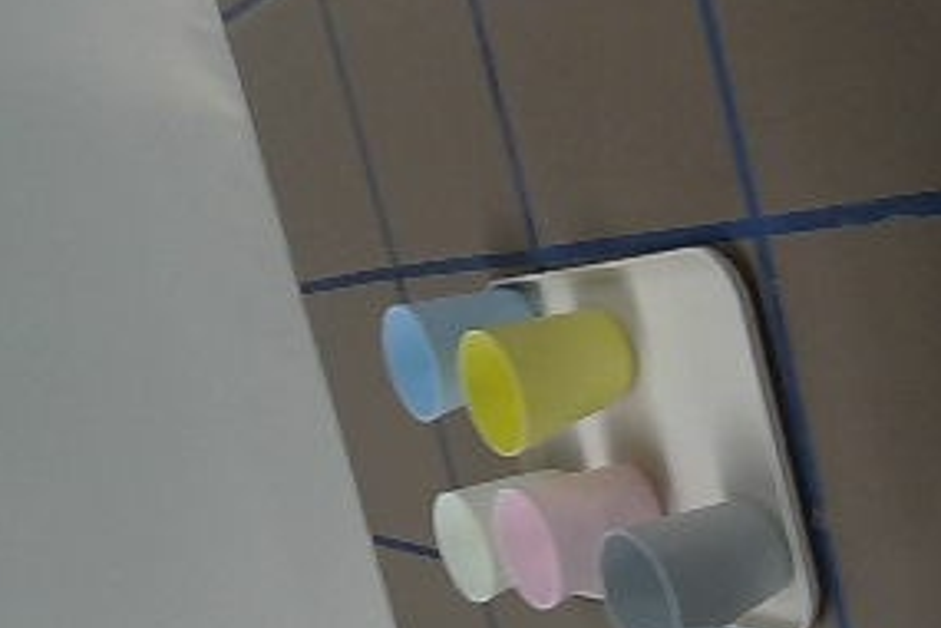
Edge to edge, how wide is the IKEA cup at column 546, row 371, in centimetres?
6.4 centimeters
What's the depth to the IKEA cup at column 546, row 371, in centimetres?
87.2 centimeters
How long is the IKEA cup at column 546, row 371 physically, in centimetres?
10.1 centimeters
